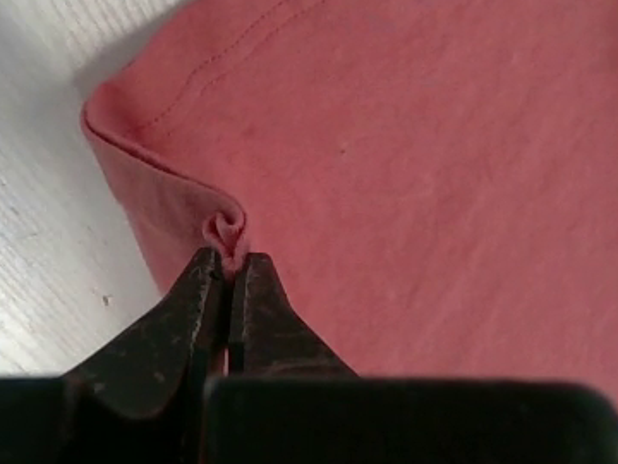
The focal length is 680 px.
[request] How far is point column 210, row 263 from me, looking through this camera? Tell me briefly.
[reply] Point column 210, row 263 sits about 13.1 cm away.
[request] Depth to point column 143, row 16, please. Tell me briefly.
[reply] I'd estimate 16.9 cm.
[request] Give the pixel coordinates of the rose-red cloth.
[reply] column 462, row 116
